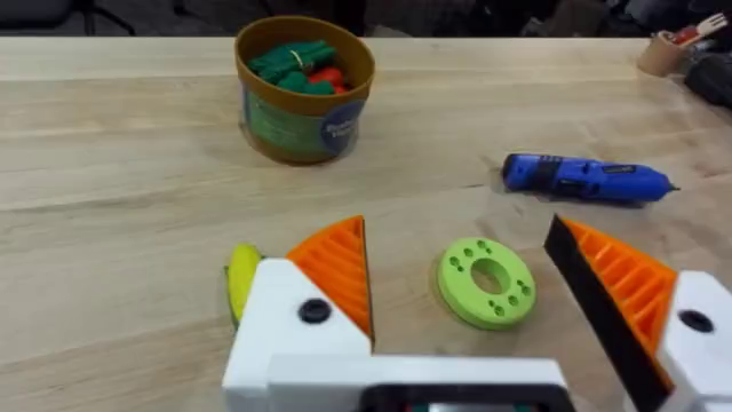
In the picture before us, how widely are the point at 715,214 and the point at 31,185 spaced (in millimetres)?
566

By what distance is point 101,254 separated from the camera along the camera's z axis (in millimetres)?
243

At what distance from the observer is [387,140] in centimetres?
35.8

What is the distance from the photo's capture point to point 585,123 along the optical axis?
45.0 centimetres

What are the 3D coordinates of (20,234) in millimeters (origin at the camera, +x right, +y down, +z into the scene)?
(-196, 14, 238)

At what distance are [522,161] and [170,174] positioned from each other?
10.47 inches

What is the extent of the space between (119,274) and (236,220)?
74 millimetres

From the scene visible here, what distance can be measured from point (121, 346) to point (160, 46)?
0.846 feet

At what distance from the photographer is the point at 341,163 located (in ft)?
1.08

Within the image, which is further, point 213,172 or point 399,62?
point 399,62

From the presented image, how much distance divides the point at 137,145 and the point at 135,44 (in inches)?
4.57

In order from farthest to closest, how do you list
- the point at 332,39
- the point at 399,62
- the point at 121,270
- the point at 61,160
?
1. the point at 399,62
2. the point at 332,39
3. the point at 61,160
4. the point at 121,270

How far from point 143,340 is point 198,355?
30 millimetres

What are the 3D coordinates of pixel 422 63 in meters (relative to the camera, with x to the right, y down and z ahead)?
(0.064, -0.155, 0.441)

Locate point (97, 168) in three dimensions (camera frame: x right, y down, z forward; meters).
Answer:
(-0.175, -0.027, 0.274)

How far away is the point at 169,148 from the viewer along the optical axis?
0.30m

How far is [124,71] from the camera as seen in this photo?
0.33m

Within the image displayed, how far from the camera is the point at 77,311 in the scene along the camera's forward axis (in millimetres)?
222

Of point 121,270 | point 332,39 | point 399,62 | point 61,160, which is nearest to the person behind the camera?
point 121,270

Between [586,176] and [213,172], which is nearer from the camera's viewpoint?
[213,172]

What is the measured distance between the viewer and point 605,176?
1.121ft

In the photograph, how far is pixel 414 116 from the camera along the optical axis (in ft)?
1.27
